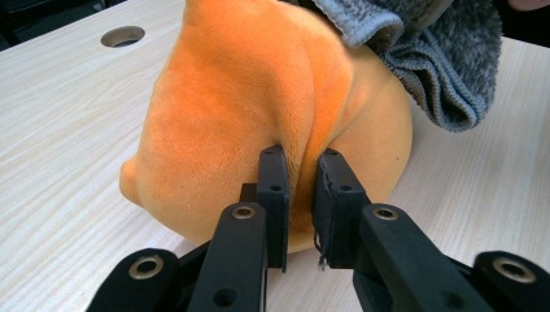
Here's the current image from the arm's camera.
Q1. How far back from the lens is the orange plush at pixel [260, 111] in mm? A rough figure will do. Leave out the unit.
A1. 97

Q2. Compare point [431, 105] with point [170, 16]: which one is closer to the camera?
A2. point [431, 105]

Q3. Point [376, 251] — depth in mm? A rough figure will do. Leave out the unit.
A3. 63

Q4. Would point [457, 148] be more than 90 mm from the camera in this shot? Write 1 for yes and 0 for no.
A4. 1

Q5. At what distance from the camera does point [99, 104] appear in mm? A rough figure will do. Leave out the unit.
A5. 254

